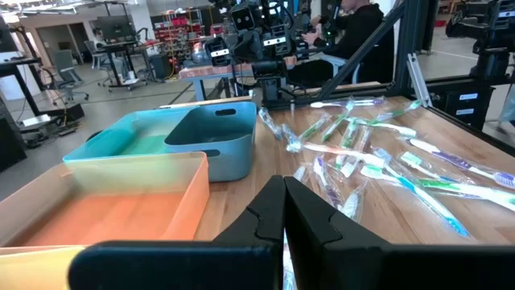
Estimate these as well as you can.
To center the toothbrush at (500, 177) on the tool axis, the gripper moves 31 centimeters to the right and 10 centimeters down.
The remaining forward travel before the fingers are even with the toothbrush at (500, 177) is 21 centimeters.
